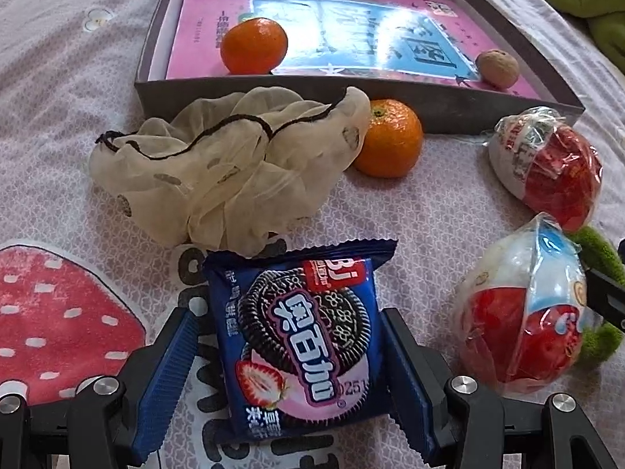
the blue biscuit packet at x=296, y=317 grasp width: 50mm
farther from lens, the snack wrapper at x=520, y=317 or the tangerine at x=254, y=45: the tangerine
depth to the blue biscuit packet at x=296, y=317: 105mm
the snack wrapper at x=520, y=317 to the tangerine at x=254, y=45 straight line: 177mm
